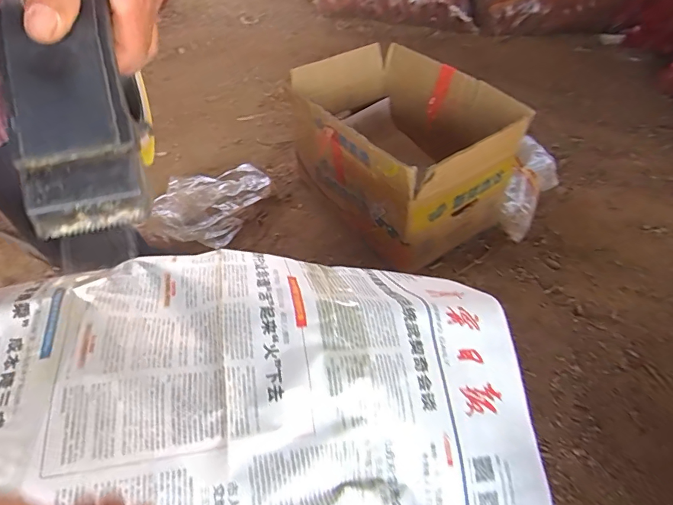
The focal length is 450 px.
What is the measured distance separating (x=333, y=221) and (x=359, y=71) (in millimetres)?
389

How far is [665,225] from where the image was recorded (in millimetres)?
1095

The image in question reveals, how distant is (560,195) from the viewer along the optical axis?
1.186 metres

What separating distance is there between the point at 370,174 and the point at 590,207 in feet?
2.315

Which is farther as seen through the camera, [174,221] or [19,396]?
[174,221]

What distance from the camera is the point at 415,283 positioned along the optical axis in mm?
510

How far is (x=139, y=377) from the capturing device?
1.160 ft

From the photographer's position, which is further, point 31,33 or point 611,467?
point 611,467

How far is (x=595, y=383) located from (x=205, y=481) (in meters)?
0.707

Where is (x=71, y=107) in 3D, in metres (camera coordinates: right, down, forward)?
(-0.141, -0.077, 0.240)

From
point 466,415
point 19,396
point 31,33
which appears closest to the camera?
point 31,33

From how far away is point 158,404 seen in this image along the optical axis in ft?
1.130

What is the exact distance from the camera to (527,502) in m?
0.384

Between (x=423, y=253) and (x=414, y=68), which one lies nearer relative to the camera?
(x=423, y=253)

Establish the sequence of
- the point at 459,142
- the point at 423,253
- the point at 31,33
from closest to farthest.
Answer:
the point at 31,33, the point at 423,253, the point at 459,142

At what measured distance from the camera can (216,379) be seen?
0.361 meters

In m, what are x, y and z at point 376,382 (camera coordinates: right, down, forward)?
(0.034, 0.110, 0.384)

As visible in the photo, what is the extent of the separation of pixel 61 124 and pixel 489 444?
39.4 cm

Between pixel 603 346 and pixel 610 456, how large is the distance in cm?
22.1

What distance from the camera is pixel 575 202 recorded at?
1.231m

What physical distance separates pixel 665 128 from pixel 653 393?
1.183 metres

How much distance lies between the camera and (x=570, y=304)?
916mm

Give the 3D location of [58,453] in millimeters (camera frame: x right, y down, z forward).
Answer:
(-197, 142, 320)
